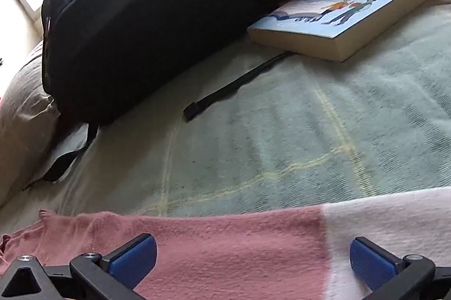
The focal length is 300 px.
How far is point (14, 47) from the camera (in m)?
1.668
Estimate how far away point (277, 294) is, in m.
0.144
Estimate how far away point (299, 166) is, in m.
0.210
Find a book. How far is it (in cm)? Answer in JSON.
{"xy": [329, 22], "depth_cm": 29.9}
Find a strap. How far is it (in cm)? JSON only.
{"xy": [196, 108], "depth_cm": 33.2}
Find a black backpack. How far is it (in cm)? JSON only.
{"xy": [142, 6], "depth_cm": 31.1}
